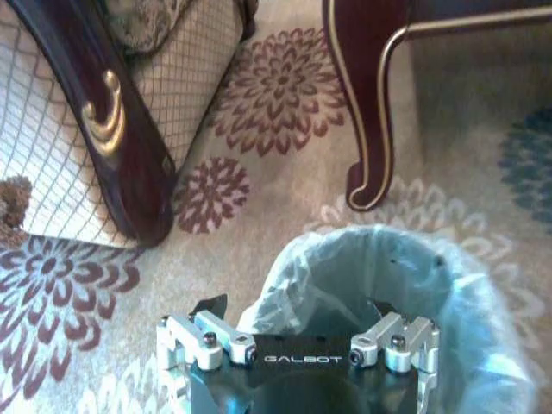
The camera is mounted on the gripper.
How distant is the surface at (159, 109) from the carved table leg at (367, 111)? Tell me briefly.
Going straight from the carved table leg at (367, 111) to the surface at (159, 109) covers 48.3 centimetres.
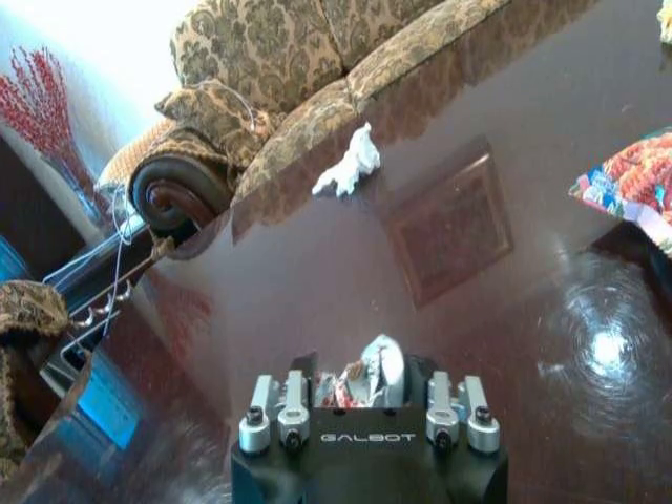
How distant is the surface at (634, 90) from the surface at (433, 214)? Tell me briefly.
Going straight from the surface at (433, 214) to the surface at (634, 90) covers 19.1 centimetres.
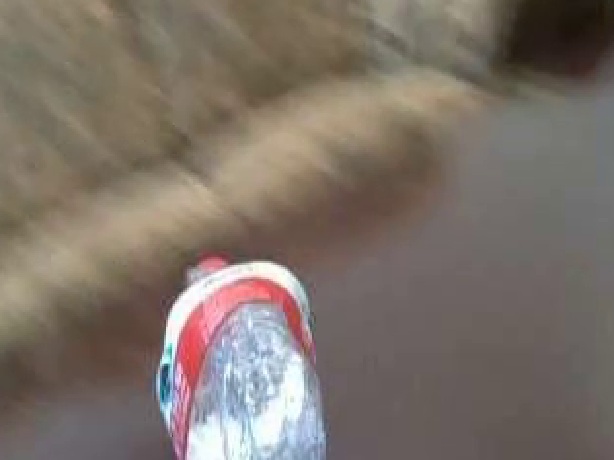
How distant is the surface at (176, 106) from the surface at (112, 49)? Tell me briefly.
Going straight from the surface at (112, 49) to the surface at (176, 106) covers 16.9 centimetres.
